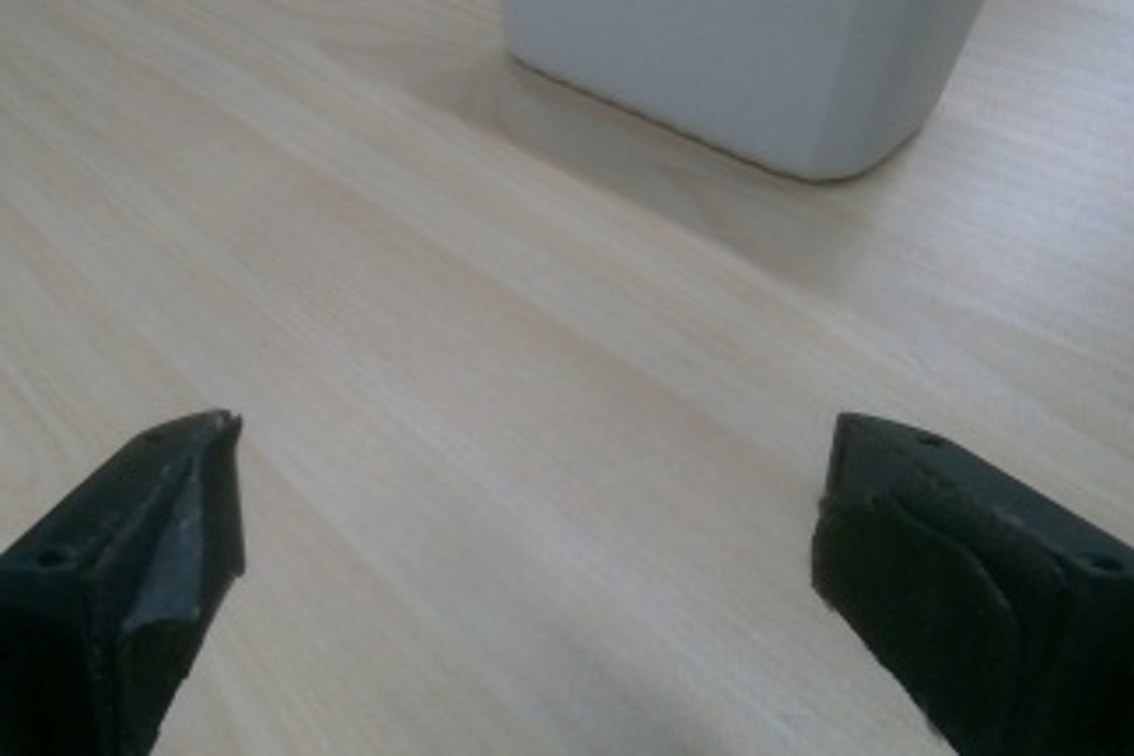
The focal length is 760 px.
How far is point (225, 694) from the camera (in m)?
0.155
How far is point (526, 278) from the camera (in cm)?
21.6
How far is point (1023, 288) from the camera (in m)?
0.195
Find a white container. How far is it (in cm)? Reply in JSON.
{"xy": [789, 68], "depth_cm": 20.1}
